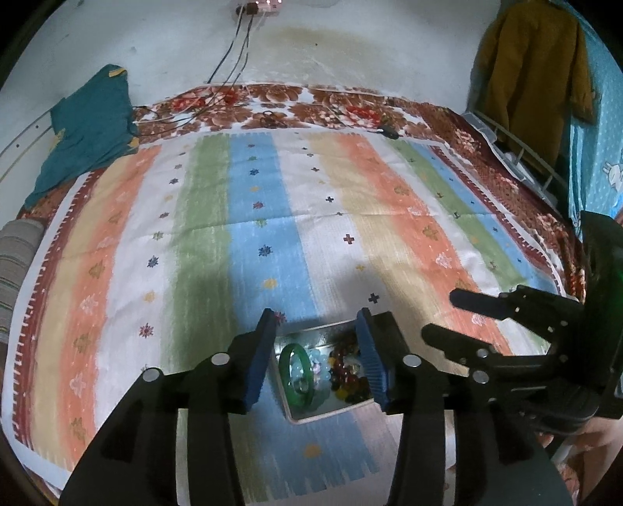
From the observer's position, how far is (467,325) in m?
0.331

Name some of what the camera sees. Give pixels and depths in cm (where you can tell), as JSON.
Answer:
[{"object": "teal cloth", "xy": [86, 132]}, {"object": "brown garment", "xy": [534, 70]}, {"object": "green bangle", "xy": [298, 374]}, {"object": "dark red bead bracelet", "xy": [347, 370]}, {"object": "striped bedspread", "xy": [312, 218], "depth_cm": 42.7}, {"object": "metal rack", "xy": [518, 156]}]

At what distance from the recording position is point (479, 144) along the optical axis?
34.77 inches

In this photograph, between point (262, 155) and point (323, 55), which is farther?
point (323, 55)

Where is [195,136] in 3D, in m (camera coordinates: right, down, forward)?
(-0.365, -0.367, 0.594)

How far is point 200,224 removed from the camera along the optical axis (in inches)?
15.28

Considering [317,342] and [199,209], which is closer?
[317,342]

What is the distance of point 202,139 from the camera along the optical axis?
58.1 centimetres

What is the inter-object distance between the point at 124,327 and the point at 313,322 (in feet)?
0.905

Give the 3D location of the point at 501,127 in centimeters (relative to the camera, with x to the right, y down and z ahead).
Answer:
(95.5, -66.5, 81.6)

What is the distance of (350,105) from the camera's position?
0.811 meters

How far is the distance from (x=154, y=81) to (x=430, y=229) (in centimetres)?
112.7

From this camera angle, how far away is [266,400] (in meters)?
0.234

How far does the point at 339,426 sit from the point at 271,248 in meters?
0.277

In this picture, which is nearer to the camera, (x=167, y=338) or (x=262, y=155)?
(x=167, y=338)

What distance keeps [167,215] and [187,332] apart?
246mm

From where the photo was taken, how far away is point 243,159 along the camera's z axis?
1.745 feet

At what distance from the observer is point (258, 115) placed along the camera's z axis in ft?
2.320
